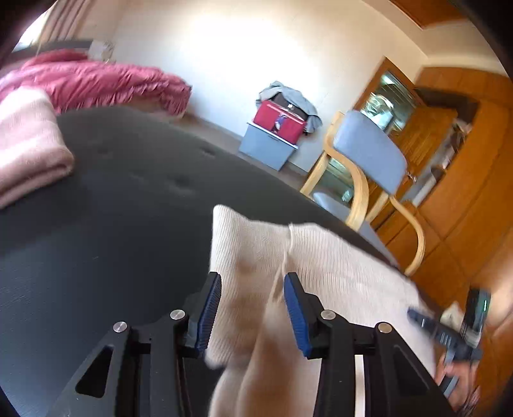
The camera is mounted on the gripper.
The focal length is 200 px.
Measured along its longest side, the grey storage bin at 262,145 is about 51 centimetres.
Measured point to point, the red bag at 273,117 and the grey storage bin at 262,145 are 31 centimetres apart.
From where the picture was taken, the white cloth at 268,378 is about 10 centimetres away.
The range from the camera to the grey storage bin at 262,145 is 189 centimetres.
